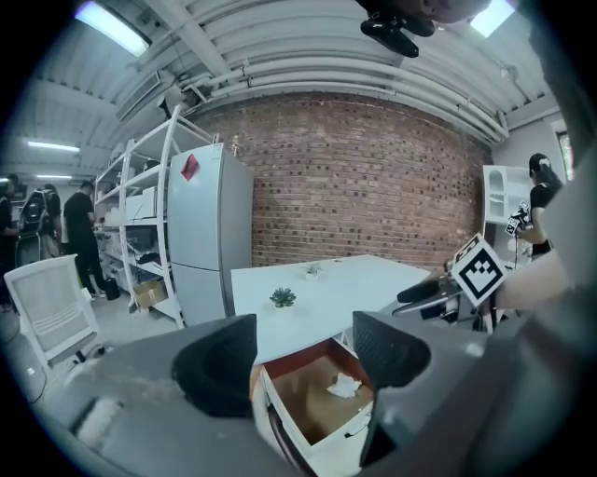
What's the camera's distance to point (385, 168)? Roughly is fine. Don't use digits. one hundred thirteen centimetres
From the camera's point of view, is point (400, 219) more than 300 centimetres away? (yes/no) no
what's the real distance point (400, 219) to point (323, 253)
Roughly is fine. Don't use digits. eighty-three centimetres
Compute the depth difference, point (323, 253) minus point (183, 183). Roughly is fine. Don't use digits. fifty-six centimetres
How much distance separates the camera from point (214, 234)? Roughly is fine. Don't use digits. eighty-one centimetres
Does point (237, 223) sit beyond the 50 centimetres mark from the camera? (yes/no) yes
